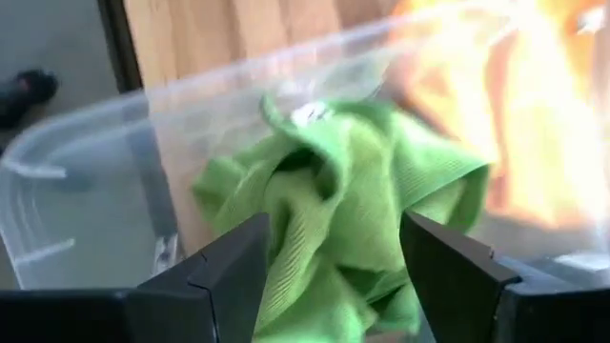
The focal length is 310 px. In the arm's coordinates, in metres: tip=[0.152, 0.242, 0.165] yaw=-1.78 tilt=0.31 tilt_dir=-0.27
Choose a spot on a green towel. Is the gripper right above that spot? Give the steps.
Green towel: at (344, 206)
Spot straight below the gripper: (331, 207)
Gap right in the picture ≈ 0.007 m
Gap up in the picture ≈ -0.001 m
Picture right, in the arm's axes = (cos(yaw), sin(yaw)) = (cos(-1.78), sin(-1.78)) = (-0.208, -0.978)
Picture up, in the arm's axes = (-sin(yaw), cos(yaw)) = (0.978, -0.208)
Move = gap right · picture right + gap up · picture up = 0.007 · (-0.208, -0.978) + (-0.001) · (0.978, -0.208) = (-0.002, -0.007) m
New position = tip + move = (0.152, 0.242) + (-0.002, -0.007) = (0.150, 0.235) m
Length of the move = √((-0.002)² + (-0.007)²) = 0.007 m
Lined up (within 0.02 m)? 0.007 < 0.02, so yes
